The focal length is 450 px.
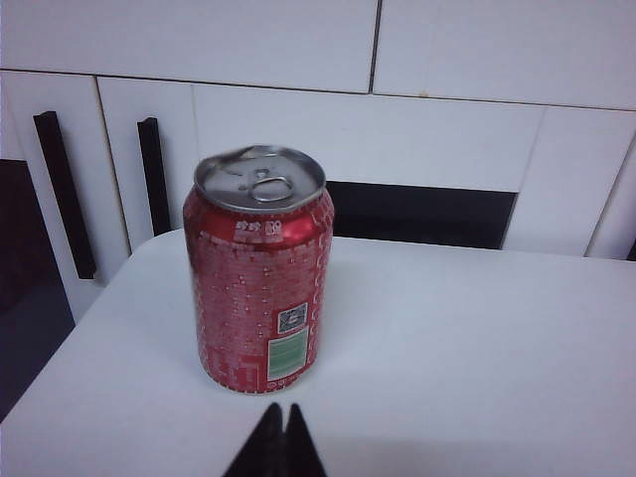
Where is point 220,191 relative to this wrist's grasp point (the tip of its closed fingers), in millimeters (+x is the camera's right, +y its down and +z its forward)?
(-32, -55, 82)

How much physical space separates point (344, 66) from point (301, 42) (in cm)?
3.3

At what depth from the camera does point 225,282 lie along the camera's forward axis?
0.18m

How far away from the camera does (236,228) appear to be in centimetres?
17.2

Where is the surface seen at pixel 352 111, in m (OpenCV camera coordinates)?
(0.021, -0.091, 0.329)

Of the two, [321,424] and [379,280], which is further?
[379,280]

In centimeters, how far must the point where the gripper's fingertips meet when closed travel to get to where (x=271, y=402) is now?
13.8

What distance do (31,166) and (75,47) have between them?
0.362 ft

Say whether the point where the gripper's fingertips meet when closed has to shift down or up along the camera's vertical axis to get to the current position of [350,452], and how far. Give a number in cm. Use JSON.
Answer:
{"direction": "down", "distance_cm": 6.0}

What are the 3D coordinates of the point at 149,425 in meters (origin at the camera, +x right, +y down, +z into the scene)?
(-0.080, 0.087, 0.209)

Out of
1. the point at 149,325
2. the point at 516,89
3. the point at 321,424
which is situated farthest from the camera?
the point at 516,89

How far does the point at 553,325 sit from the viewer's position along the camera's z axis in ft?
0.95

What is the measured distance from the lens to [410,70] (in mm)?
312

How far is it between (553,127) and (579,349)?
0.16 m

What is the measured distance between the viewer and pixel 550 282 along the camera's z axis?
1.091 ft

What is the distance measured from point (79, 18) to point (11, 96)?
0.09 meters

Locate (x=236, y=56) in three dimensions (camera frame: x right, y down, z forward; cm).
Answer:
(-6.0, -12.4, 31.2)

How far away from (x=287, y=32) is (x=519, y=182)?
205mm

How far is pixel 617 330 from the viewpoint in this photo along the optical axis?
29.2 centimetres

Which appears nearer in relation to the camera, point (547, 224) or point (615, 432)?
point (615, 432)

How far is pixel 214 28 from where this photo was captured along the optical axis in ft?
0.99

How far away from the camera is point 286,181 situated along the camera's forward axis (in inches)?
7.27

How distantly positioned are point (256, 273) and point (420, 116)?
0.20m

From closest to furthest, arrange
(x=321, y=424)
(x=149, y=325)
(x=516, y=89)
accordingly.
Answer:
1. (x=321, y=424)
2. (x=149, y=325)
3. (x=516, y=89)

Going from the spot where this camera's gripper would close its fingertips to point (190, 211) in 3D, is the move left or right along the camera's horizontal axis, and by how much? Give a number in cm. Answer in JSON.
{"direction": "left", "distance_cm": 4.5}

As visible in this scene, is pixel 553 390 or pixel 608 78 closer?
pixel 553 390

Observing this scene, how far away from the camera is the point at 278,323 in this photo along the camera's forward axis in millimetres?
200
